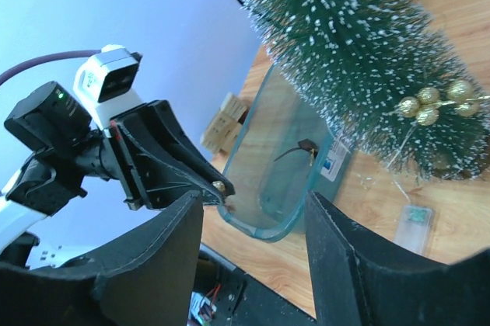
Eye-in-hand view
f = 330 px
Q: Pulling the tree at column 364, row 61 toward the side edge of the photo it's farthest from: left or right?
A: Left
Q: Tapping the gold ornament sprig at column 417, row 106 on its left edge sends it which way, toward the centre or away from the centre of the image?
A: Away from the centre
